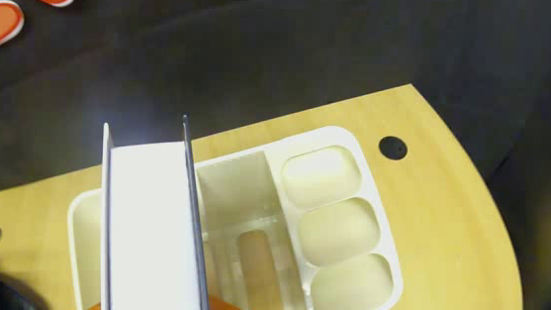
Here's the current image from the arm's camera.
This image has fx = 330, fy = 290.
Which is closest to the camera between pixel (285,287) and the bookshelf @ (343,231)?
the bookshelf @ (343,231)
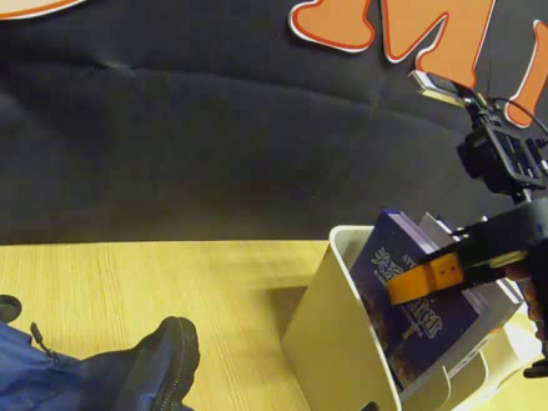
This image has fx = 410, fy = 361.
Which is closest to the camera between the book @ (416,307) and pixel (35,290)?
the book @ (416,307)
